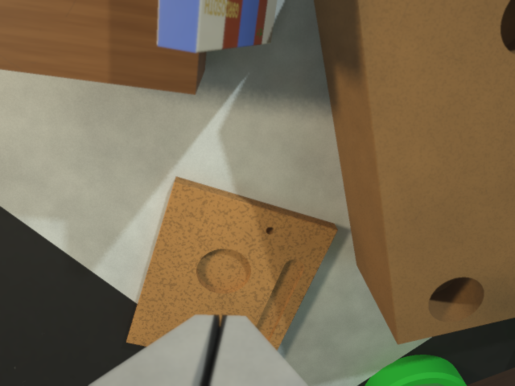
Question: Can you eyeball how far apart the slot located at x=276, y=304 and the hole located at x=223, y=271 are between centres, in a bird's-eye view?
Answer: ~4.9 cm.

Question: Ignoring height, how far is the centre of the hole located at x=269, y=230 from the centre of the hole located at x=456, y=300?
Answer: ~9.4 cm.

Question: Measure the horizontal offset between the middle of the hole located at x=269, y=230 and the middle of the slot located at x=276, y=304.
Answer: ~6.3 cm.

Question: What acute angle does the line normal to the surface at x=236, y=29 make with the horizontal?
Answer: ~17 degrees.

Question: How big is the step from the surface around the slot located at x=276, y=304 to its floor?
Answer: ~0.4 cm.

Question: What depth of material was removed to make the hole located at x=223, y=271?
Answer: ~0.6 cm.

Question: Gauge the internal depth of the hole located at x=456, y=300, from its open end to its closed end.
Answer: ~2.5 cm.

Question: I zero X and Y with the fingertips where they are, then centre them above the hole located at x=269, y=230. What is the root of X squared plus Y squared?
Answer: ~5.9 cm.

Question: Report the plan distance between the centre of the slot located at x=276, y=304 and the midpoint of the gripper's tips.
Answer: ~12.0 cm.

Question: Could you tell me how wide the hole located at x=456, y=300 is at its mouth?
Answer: ~3.0 cm.

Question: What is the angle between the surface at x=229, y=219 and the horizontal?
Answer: ~0 degrees.

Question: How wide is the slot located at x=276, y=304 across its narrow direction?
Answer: ~1.5 cm.

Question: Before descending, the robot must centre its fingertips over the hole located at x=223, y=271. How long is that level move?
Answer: ~8.3 cm.

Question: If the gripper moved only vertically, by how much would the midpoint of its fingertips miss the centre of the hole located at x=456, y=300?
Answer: ~13.6 cm.

